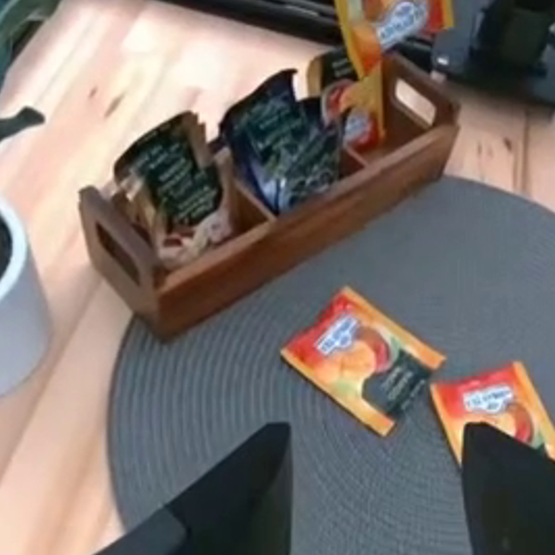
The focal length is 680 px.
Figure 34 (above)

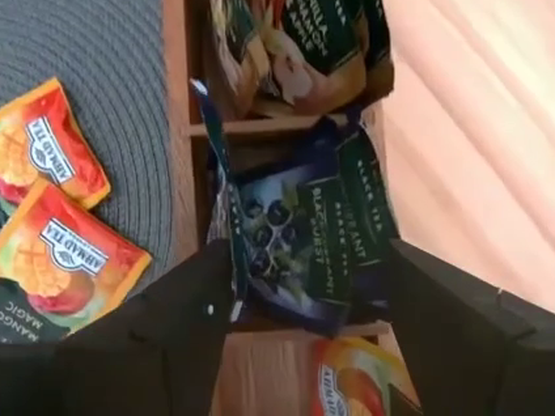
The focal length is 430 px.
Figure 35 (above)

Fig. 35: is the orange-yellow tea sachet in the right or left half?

Left

